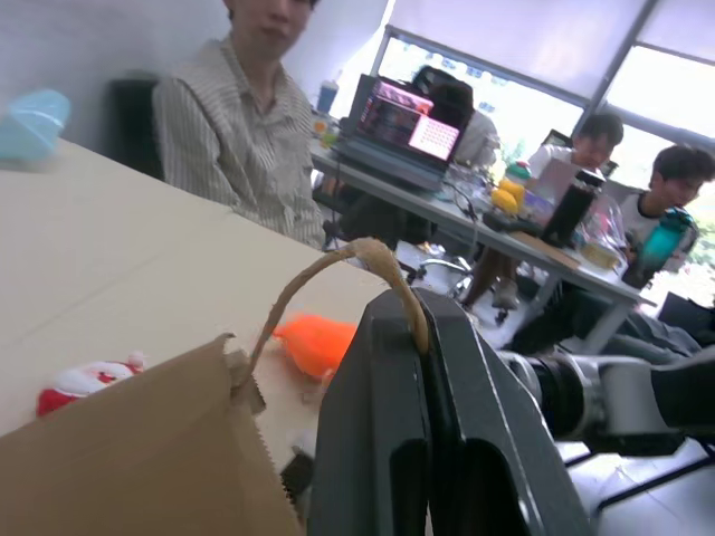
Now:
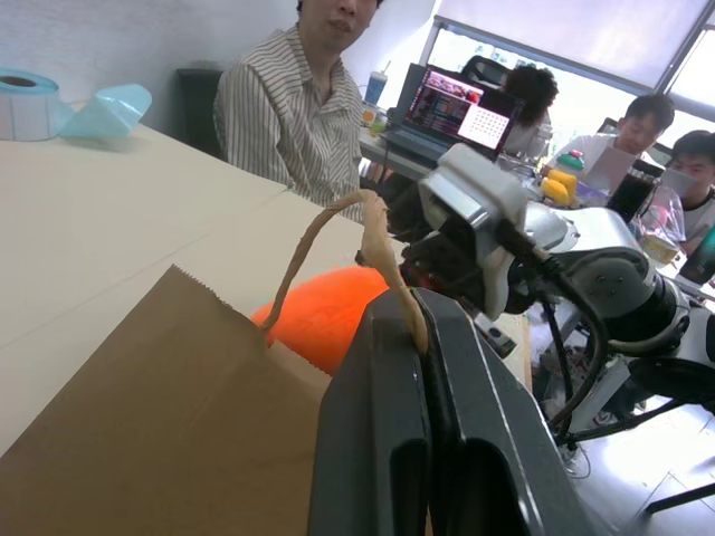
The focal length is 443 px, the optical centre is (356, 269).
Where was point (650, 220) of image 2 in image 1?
[593, 228]
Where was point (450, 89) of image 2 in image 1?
[400, 100]
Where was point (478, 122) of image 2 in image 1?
[429, 133]
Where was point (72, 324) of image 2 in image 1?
out of view
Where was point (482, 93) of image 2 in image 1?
[431, 104]
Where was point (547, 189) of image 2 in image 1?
[497, 199]
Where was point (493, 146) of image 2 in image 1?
[444, 157]
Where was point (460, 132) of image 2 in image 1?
[412, 143]
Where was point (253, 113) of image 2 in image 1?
[192, 127]
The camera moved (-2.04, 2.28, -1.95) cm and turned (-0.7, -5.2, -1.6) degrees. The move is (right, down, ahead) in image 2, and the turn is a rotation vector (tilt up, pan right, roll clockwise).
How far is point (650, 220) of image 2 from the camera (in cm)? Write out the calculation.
Match in image 1: (593, 228)
Lens distortion: small
Corrected for the turn = (593, 228) rotated by (0.7, 5.2, 1.6) degrees = (649, 228)
Shift in y = 228 - 220 = 8 px, too small to triangulate
Depth ≈ 108.6 cm
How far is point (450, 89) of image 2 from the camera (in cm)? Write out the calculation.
Match in image 1: (400, 100)
Lens distortion: small
Corrected for the turn = (400, 100) rotated by (0.7, 5.2, 1.6) degrees = (446, 93)
Shift in x = 446 - 450 = -4 px, too small to triangulate
Depth ≈ 121.9 cm
